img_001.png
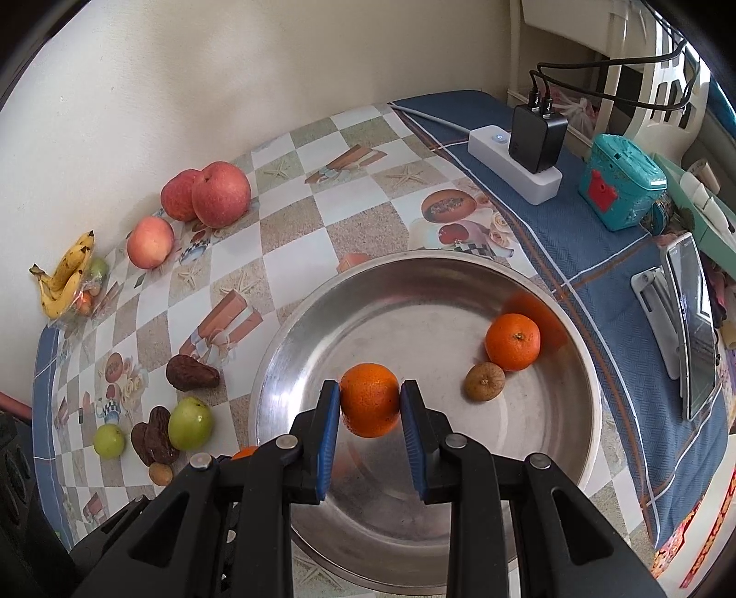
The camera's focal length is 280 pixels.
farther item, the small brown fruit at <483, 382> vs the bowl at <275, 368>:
the bowl
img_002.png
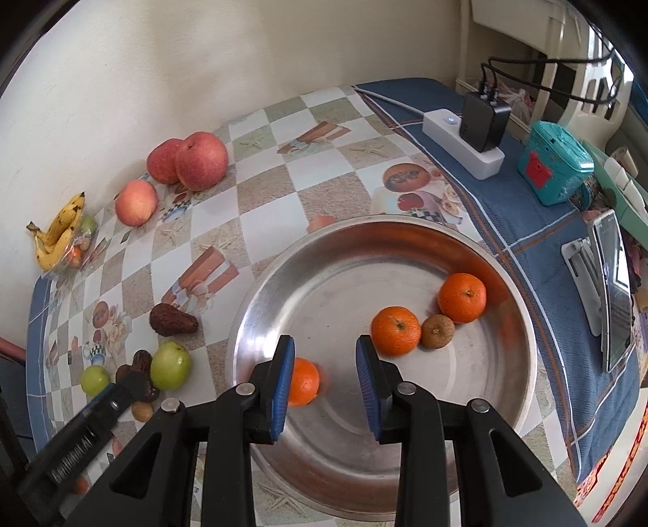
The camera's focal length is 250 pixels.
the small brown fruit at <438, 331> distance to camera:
16.1 cm
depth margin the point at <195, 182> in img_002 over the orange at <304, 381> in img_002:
12.3 cm
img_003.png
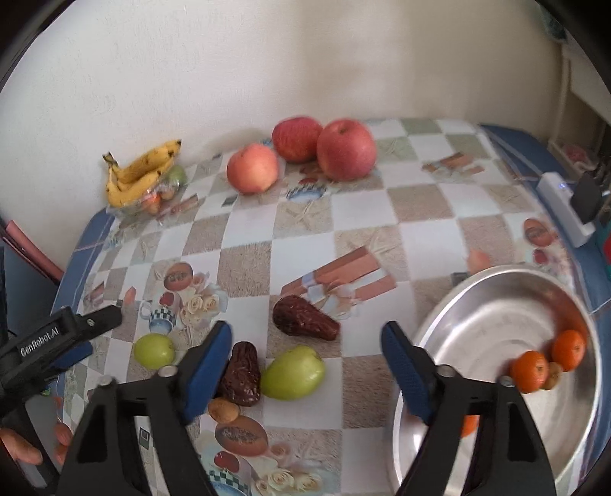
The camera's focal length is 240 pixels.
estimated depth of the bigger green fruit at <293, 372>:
15.3 cm
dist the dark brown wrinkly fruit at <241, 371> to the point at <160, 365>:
10.7 cm
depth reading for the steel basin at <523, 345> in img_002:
13.8 cm
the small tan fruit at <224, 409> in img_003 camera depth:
15.7 cm
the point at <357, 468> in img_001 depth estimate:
17.8 cm
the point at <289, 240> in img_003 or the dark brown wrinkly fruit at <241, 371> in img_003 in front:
the dark brown wrinkly fruit at <241, 371> in img_003
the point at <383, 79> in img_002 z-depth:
36.4 cm
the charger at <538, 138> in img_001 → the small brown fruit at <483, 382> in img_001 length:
22.1 cm
